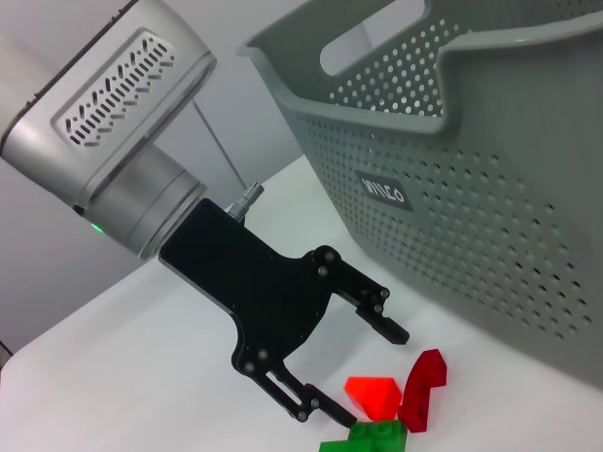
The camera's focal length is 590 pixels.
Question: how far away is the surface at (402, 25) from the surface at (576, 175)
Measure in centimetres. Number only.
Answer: 57.8

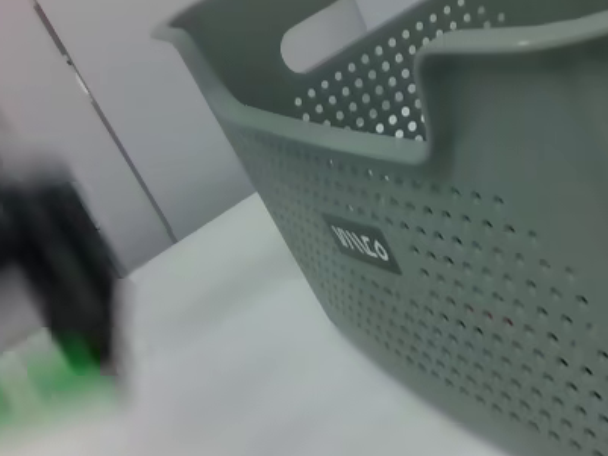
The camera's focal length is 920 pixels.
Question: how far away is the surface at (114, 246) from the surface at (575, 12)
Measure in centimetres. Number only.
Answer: 46.2

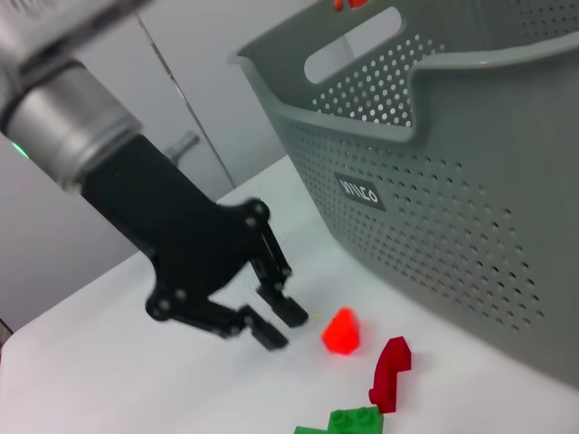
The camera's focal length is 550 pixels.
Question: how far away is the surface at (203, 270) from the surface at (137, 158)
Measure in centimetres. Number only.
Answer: 7.8

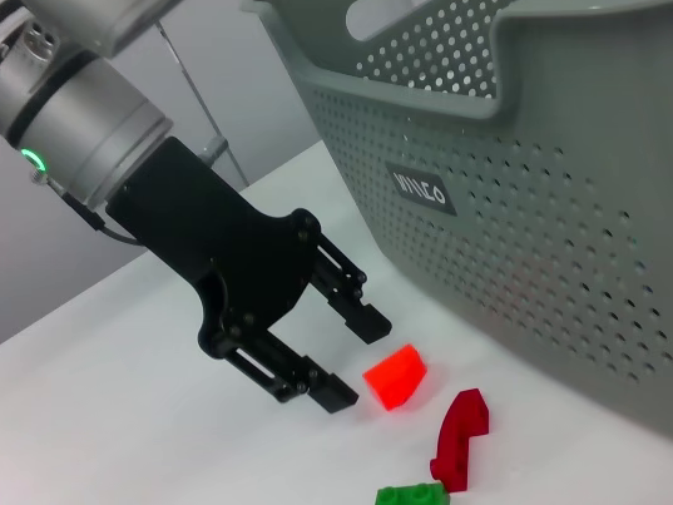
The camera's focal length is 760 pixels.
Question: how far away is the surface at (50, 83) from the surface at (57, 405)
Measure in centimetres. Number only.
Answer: 32.3

